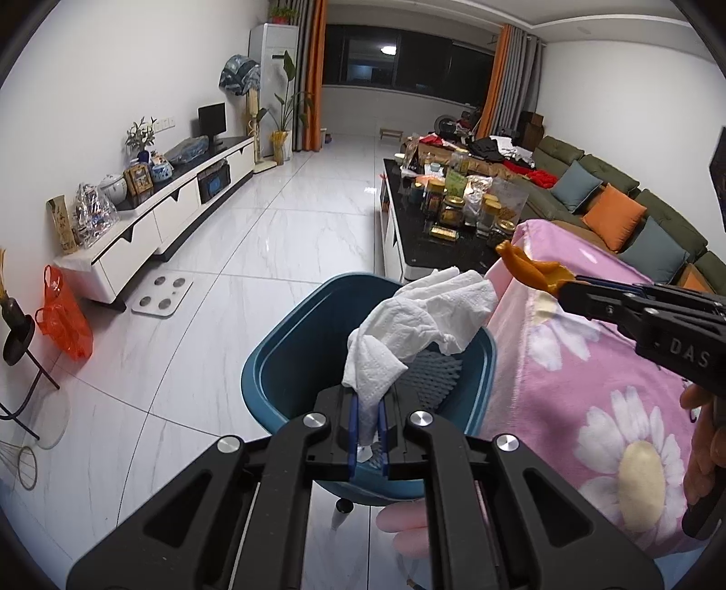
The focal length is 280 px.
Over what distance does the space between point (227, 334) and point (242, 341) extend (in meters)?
0.082

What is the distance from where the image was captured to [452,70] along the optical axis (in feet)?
11.020

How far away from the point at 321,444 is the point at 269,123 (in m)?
3.397

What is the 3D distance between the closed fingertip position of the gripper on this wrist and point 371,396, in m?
0.041

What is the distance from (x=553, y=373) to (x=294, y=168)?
305.4 cm

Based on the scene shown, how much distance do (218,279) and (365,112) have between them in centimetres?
407.4

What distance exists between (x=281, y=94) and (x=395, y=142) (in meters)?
2.327

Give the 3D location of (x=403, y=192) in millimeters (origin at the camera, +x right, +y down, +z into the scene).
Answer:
(178, -480, 1257)

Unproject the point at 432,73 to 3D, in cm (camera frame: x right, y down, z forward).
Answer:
(111.1, -364.7, 345.4)

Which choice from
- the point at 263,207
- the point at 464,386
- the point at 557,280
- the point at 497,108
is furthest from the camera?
the point at 497,108

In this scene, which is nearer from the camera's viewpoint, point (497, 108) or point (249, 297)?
point (249, 297)

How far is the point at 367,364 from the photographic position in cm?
9.7

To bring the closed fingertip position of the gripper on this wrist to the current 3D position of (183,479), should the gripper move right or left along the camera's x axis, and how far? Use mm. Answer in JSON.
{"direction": "left", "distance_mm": 45}

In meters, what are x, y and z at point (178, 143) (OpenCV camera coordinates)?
(-1.493, -1.196, 1.603)

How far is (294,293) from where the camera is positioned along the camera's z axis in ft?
4.151

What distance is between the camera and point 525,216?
1.785 meters

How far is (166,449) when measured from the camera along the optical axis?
628mm

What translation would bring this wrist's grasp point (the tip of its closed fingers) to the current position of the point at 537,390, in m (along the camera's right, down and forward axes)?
(0.119, 0.032, 0.028)

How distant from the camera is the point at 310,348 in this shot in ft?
0.941

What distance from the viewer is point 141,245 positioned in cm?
108.8

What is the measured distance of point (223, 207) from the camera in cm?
190.9

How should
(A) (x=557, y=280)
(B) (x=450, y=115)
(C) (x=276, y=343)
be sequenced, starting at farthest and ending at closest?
(B) (x=450, y=115) → (C) (x=276, y=343) → (A) (x=557, y=280)

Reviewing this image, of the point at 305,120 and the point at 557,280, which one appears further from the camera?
the point at 305,120

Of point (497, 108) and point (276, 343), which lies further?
point (497, 108)

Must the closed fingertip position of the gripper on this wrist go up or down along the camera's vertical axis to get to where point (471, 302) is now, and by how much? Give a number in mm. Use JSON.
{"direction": "up", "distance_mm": 31}

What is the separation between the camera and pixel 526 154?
2384mm

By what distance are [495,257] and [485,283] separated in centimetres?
87.4
